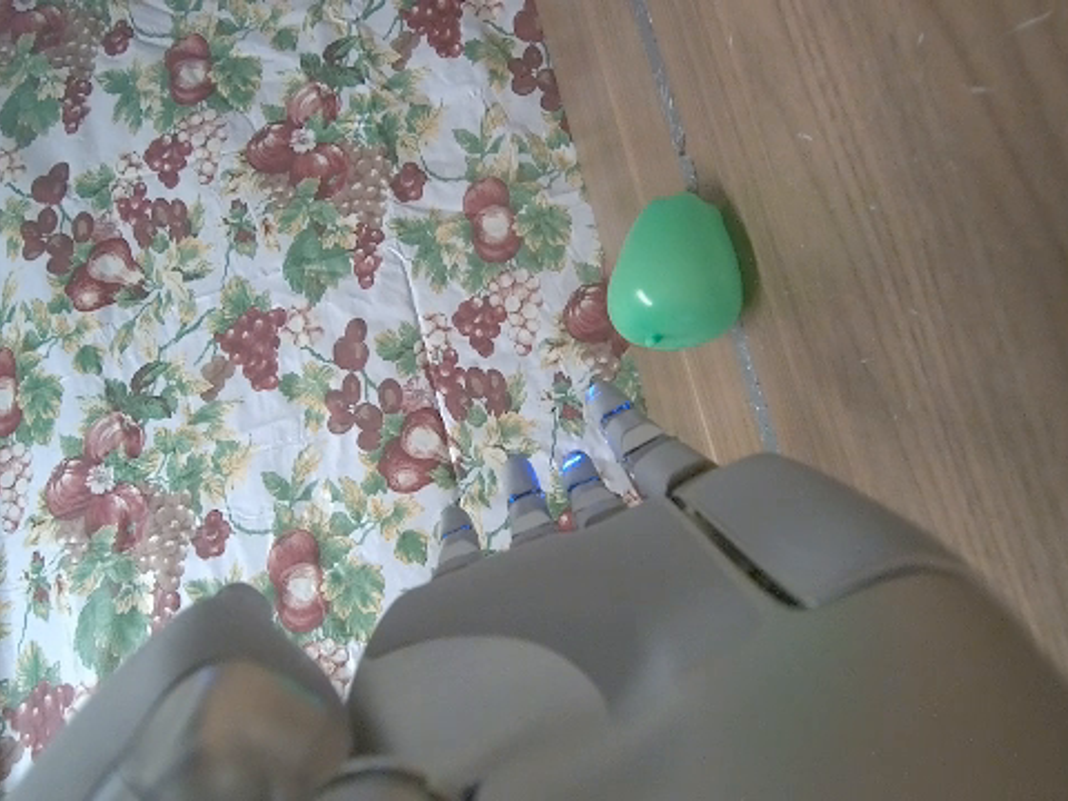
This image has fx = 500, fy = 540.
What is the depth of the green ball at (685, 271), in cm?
24.4
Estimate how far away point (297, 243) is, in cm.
57.0
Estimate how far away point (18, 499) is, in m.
0.55
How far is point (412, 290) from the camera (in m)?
0.56
